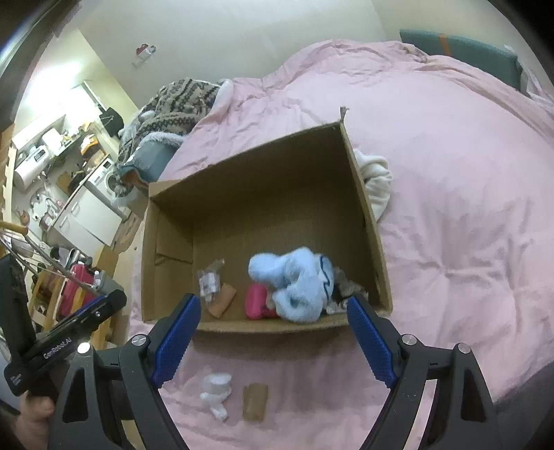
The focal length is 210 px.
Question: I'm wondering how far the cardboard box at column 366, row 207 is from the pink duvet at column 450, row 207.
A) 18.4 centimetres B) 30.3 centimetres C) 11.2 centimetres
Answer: A

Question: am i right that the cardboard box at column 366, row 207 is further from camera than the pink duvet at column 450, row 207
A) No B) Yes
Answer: A

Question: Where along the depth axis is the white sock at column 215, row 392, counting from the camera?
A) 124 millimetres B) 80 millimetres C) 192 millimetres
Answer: C

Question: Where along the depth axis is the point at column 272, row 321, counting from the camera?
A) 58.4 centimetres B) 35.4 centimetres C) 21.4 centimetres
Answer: C

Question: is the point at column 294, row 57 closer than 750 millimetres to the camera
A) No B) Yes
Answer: A

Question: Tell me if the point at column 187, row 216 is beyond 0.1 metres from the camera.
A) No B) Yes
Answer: B

